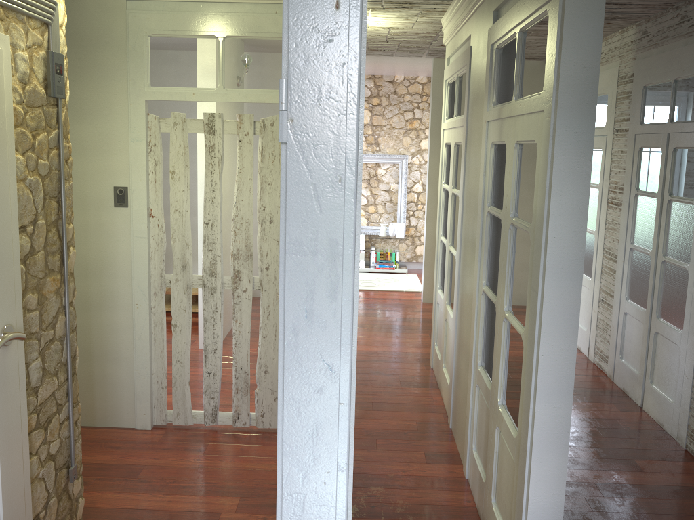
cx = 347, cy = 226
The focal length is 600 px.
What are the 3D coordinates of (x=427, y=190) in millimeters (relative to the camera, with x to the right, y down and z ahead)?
(991, -439, 7342)

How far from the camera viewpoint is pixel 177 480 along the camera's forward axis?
3.44m

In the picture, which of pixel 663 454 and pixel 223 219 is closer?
pixel 663 454

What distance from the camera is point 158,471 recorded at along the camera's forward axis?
3.53 meters

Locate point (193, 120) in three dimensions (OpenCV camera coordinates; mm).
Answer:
(-976, -677, 3815)

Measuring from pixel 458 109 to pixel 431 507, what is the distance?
2715 mm

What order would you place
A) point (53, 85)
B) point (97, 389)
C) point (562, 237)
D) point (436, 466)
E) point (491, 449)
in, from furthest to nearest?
point (97, 389) → point (436, 466) → point (491, 449) → point (53, 85) → point (562, 237)

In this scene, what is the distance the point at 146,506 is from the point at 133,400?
3.16 feet

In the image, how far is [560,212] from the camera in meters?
2.15

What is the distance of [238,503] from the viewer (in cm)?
324

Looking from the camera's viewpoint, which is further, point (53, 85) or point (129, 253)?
point (129, 253)

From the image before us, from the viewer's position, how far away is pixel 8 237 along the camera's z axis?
2138mm

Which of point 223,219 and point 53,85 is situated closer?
point 53,85

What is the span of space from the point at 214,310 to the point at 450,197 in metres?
1.93

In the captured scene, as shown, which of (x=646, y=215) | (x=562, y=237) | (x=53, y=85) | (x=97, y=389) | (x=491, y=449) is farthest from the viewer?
(x=646, y=215)

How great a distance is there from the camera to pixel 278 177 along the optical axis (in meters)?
3.84

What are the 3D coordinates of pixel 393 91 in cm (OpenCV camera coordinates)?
(71, -206, 918)

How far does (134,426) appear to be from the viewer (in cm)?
406

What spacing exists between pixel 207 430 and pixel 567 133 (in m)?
3.10

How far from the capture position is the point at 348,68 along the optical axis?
947 mm

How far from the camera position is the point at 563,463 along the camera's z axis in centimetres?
228

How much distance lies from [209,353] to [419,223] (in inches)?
231

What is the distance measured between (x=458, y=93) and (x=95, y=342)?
10.1 feet
